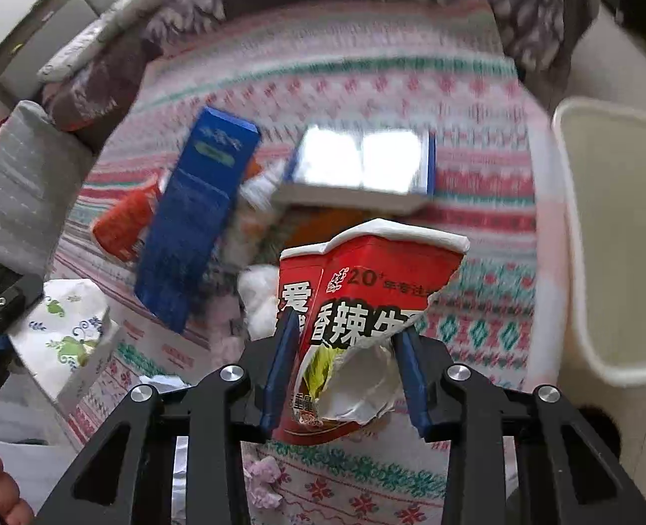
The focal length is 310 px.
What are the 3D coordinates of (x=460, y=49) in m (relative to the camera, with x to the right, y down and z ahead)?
(0.134, -0.211, 0.229)

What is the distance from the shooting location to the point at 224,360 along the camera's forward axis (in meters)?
0.190

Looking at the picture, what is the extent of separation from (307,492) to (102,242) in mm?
258

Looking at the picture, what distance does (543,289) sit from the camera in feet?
0.472

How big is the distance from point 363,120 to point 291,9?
0.965ft

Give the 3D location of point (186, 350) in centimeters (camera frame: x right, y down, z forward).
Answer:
(-10.8, 7.0, 21.7)

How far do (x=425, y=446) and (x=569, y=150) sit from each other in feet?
0.824

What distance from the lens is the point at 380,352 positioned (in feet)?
0.352

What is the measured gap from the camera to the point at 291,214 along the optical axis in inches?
8.53

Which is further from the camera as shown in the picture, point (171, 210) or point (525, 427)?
point (171, 210)

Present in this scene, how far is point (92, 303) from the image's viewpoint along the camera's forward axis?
16.2cm

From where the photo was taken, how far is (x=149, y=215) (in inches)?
8.91

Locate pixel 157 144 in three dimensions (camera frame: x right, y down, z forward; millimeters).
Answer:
(-215, -145, 331)

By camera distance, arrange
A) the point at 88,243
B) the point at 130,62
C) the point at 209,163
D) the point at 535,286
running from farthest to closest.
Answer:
1. the point at 130,62
2. the point at 88,243
3. the point at 209,163
4. the point at 535,286

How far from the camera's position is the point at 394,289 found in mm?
102

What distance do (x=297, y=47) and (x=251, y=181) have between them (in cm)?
20.7

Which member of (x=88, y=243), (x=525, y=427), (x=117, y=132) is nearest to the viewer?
(x=525, y=427)

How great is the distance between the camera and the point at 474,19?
24.1 cm

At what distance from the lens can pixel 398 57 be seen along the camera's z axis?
0.761 ft

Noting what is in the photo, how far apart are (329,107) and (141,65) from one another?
0.590 meters

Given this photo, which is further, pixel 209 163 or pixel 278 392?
pixel 209 163

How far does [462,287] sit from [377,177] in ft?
0.265

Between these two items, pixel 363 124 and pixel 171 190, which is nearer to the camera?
pixel 171 190
